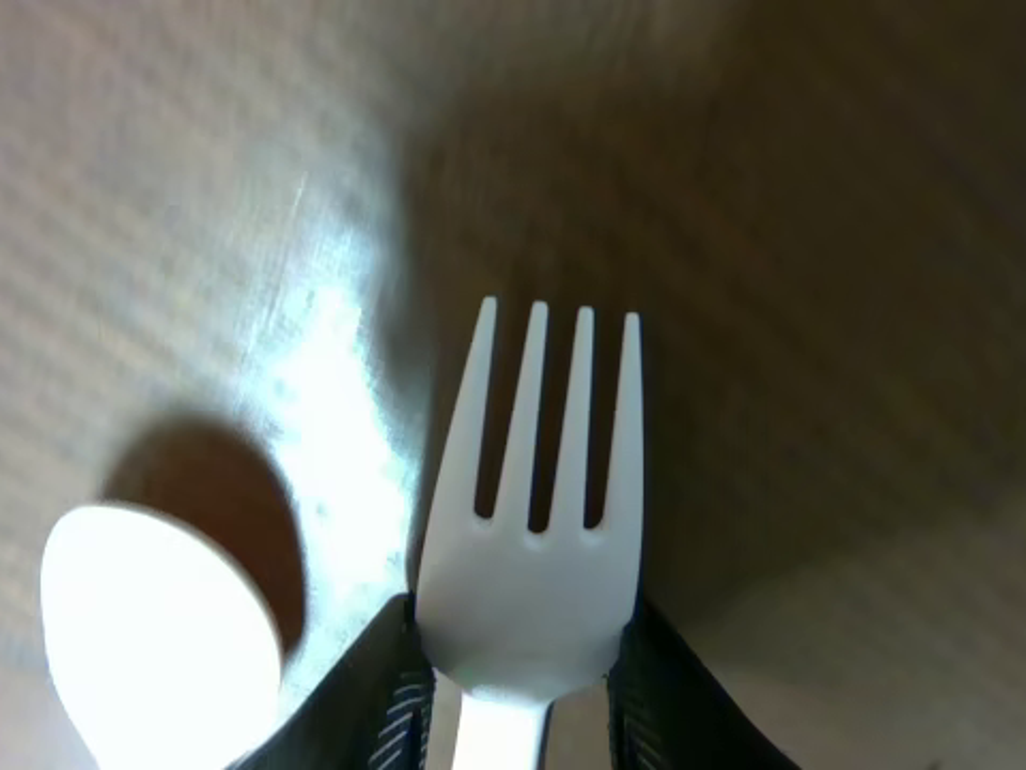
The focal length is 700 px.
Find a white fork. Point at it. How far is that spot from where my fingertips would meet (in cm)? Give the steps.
Where the fingertips would meet: at (506, 632), depth ≈ 9.5 cm
White fork: at (522, 591), depth ≈ 8.2 cm
Forward = object depth - fingertip depth = 8.2 - 9.5 = -1.3 cm
Right of the fingertips ≈ 0.2 cm
Down from the fingertips ≈ -1.0 cm
Straight-line distance = √(forward² + right² + down²) = √((-1.3)² + 0.2² + (-1.0)²) = 1.7 cm
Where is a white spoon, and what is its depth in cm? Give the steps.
Location: (161, 638)
Edges: (45, 637), (276, 637)
Size in the image = 276 - 45 = 231 px
Real size ≈ 3.1 cm
Distance = focal length × real size / size in the image = 700 × 3.1 / 231 = 9.4 cm
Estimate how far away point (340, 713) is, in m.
0.061
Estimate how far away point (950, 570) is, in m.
0.088
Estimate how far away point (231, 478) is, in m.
0.092
